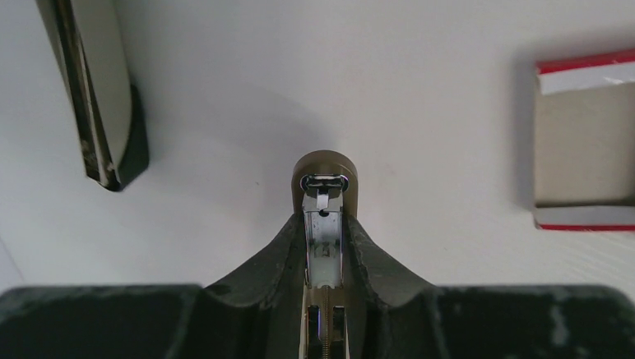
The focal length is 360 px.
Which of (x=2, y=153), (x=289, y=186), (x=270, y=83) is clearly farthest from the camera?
(x=2, y=153)

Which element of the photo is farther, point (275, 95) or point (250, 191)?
point (250, 191)

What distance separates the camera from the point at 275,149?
0.183 metres

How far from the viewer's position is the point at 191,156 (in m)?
0.210

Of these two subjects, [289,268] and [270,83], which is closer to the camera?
[289,268]

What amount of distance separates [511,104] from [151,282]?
0.326m

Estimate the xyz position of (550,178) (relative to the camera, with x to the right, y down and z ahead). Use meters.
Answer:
(0.093, 0.000, 0.138)

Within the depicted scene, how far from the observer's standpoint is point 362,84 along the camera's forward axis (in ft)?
0.478

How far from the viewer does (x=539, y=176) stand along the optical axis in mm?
139

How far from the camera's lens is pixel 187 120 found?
0.195 meters

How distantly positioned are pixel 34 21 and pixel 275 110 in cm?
14.5

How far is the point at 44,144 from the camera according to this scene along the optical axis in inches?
10.38

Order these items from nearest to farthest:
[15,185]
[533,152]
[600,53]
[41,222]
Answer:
[600,53] < [533,152] < [15,185] < [41,222]

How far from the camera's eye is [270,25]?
0.478 feet

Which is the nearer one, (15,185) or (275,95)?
(275,95)

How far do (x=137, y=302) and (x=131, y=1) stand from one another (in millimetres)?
175

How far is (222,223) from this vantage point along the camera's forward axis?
0.237 metres

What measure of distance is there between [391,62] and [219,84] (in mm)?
84

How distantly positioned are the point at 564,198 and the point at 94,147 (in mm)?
228

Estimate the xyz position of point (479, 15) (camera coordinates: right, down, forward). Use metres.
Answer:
(0.054, -0.055, 0.116)

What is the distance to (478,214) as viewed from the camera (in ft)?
0.527

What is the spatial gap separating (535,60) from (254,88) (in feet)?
0.375

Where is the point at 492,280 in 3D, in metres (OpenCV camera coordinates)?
(0.091, 0.053, 0.181)
